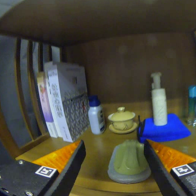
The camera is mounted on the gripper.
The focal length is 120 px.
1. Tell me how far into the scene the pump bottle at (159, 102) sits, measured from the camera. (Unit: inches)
The depth is 12.8 inches.
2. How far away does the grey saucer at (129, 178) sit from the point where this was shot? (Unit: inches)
5.8 inches or so.
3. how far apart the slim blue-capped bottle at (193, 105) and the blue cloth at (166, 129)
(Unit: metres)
Best guess: 0.123 metres.
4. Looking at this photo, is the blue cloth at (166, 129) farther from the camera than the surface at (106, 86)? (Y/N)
N.
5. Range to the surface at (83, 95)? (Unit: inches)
It's 16.5 inches away.
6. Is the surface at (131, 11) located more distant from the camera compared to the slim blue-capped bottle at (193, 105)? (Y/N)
N.
